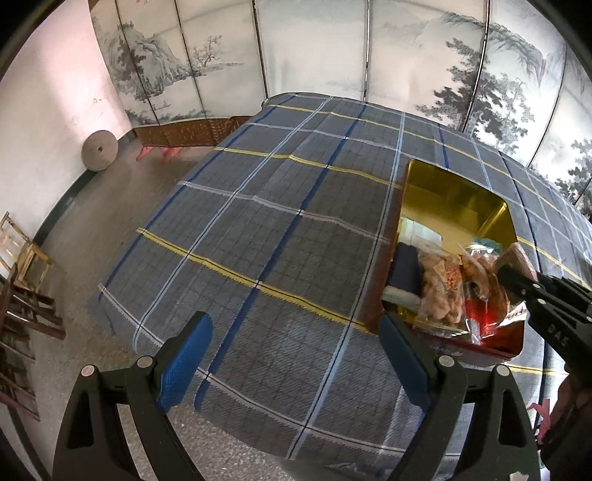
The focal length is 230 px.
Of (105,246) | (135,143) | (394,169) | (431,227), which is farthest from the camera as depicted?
(135,143)

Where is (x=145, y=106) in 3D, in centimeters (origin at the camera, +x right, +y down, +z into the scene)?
(-115.5, -112.6, 120.7)

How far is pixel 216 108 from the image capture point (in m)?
1.150

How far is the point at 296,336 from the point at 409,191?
258 mm

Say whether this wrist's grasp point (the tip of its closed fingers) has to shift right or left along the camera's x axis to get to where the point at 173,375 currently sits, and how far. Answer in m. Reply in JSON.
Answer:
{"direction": "left", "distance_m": 0.043}

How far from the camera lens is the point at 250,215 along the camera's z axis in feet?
0.956

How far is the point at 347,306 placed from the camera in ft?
0.712

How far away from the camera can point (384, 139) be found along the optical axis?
15.32 inches

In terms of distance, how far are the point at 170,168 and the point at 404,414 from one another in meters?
1.907

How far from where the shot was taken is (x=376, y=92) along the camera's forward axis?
818 millimetres

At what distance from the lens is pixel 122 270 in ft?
0.835

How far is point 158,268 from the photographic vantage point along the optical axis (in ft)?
0.832

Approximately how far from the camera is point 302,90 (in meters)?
0.918

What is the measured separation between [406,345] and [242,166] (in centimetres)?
35.5

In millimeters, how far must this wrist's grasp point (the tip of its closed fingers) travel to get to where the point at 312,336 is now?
86

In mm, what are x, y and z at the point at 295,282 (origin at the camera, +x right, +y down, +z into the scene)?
(0, 32, 235)

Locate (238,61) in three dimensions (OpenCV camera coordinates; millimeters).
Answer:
(-292, -973, 841)

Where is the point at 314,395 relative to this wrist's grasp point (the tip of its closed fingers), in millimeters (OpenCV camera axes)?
(17, 91, 40)

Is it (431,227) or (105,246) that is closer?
(431,227)

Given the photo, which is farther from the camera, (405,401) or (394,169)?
(394,169)

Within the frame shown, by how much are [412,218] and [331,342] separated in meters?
0.194

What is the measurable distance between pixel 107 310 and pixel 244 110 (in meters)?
1.266

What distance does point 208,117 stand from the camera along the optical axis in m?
1.227

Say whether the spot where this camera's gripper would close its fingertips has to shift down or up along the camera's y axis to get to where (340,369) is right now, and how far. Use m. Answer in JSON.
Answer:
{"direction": "down", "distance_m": 0.072}

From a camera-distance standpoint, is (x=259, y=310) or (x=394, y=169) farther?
(x=394, y=169)

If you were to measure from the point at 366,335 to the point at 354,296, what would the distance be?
4.1cm

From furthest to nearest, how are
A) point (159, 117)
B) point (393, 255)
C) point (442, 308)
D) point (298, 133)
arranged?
point (159, 117), point (298, 133), point (393, 255), point (442, 308)
